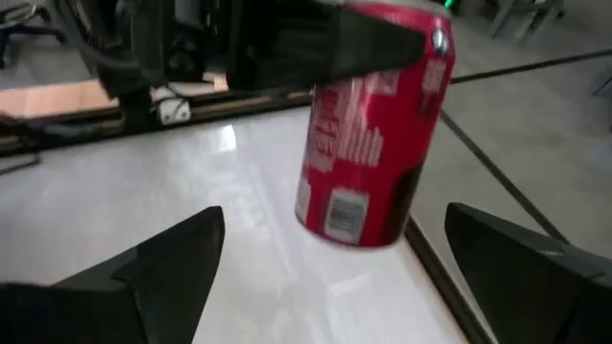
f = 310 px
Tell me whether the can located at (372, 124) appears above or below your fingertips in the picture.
above
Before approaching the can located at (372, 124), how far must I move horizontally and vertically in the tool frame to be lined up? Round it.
right 2 cm, then up 3 cm
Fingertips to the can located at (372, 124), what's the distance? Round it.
5 cm
